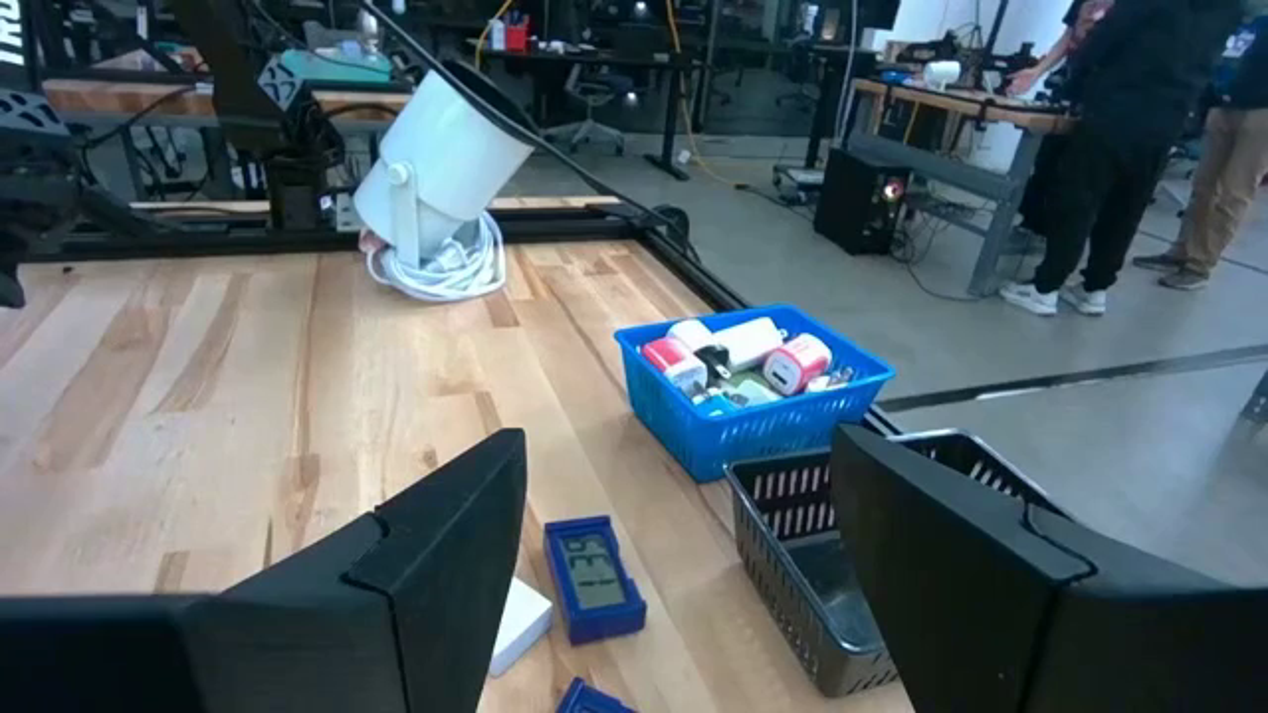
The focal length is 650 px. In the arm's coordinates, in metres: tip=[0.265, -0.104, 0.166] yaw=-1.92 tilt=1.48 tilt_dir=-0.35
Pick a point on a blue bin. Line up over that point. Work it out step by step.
Blue bin: pixel (781, 426)
Going straight down, the gripper lands: below the image
Error right in the image ≈ 0.085 m
Error up in the image ≈ 0.235 m
Image right, in the arm's axes = (cos(yaw), sin(yaw)) = (cos(-1.92), sin(-1.92)) = (-0.342, -0.940)
Image up, in the arm's axes = (-sin(yaw), cos(yaw)) = (0.940, -0.342)
Move = error right * image right + error up * image up = 0.085 * (-0.342, -0.940) + 0.235 * (0.940, -0.342) = (0.192, -0.160) m
New position = tip + move = (0.265, -0.104) + (0.192, -0.160) = (0.457, -0.264) m
Length of the move = sqrt(0.192^2 + (-0.160)^2) = 0.250 m
Lined up before the move (within 0.02 m)? 0.250 >= 0.02, so no
